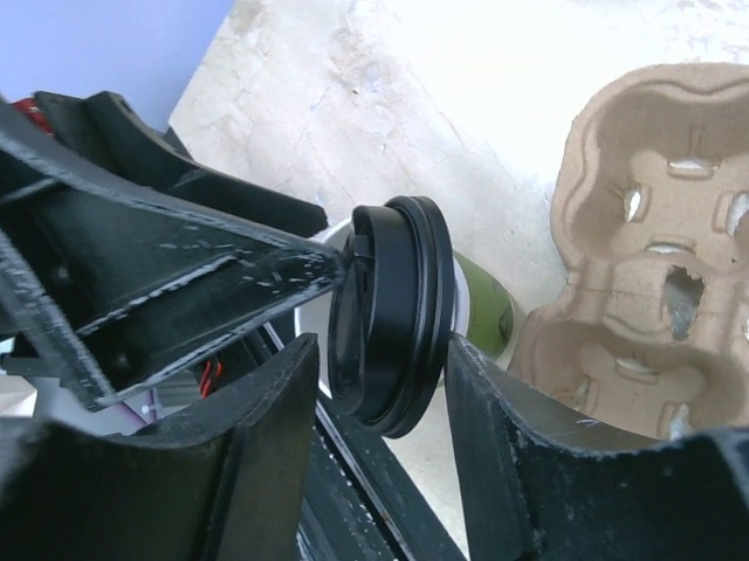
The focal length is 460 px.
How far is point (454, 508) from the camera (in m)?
0.282
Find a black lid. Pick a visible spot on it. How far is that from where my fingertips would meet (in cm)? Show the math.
Where the fingertips would meet: pixel (379, 343), depth ≈ 14.9 cm
Black lid: pixel (391, 310), depth ≈ 13.8 cm
Forward = object depth - fingertip depth = 13.8 - 14.9 = -1.1 cm
Right of the fingertips ≈ 0.4 cm
Down from the fingertips ≈ -1.1 cm
Straight-line distance = √(forward² + right² + down²) = √((-1.1)² + 0.4² + (-1.1)²) = 1.6 cm
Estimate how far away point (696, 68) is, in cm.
19.8
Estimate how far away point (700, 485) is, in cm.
3.4
